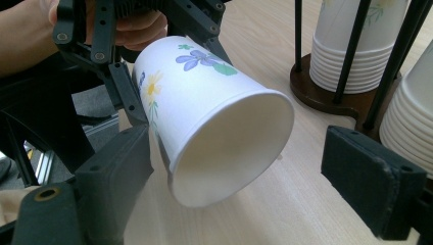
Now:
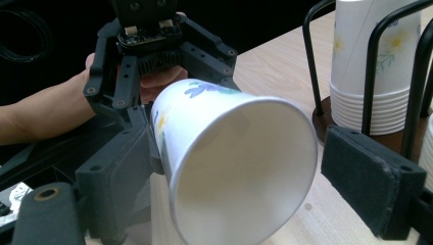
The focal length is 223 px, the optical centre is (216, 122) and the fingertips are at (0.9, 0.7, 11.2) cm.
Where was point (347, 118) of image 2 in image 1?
[325, 75]
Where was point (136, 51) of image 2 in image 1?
out of view
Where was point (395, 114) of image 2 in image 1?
[371, 73]
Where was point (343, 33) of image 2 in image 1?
out of view
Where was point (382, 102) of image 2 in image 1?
[362, 60]
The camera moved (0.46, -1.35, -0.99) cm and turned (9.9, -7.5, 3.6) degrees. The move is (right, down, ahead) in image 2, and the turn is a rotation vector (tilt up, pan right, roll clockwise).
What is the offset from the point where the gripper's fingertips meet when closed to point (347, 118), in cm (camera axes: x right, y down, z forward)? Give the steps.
Same point in image 1: (325, 75)
Lens distortion: small
With the camera's turn undone = (325, 75) rotated by (-9.9, 7.5, -3.6) degrees = (358, 104)
Parallax in y = 104 - 118 = -14 px
Pixels from centre = 104 - 122 = -18 px
Depth = (focal length · move down - pixels from centre · move ahead) / parallax = (223 · (-1.35) - (-18) · (-0.99)) / (-14) = (-301.05 - 17.82) / (-14) = -318.87 / (-14) = 22.8 cm
Right of the camera ≈ 13.6 cm
Down from the camera ≈ -0.3 cm
Offset = (right, down, depth) - fingertips = (13.6, -0.3, 22.8) - (0.9, 0.7, 11.2) = (12.7, -1.0, 11.6) cm
Between the fingers? no
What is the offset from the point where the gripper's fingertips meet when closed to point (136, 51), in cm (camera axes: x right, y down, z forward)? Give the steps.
Same point in image 1: out of view, so can't triangulate
Estimated depth ≈ 16.8 cm
Right of the camera = (x - centre x) · depth / focal length = (136 - 216) · 16.8 / 223 = -6.0 cm
Down from the camera = (y - centre y) · depth / focal length = (51 - 122) · 16.8 / 223 = -5.3 cm
Offset = (right, down, depth) - fingertips = (-6.0, -5.3, 16.8) - (0.9, 0.7, 11.2) = (-6.9, -6.0, 5.6) cm
Between the fingers? no
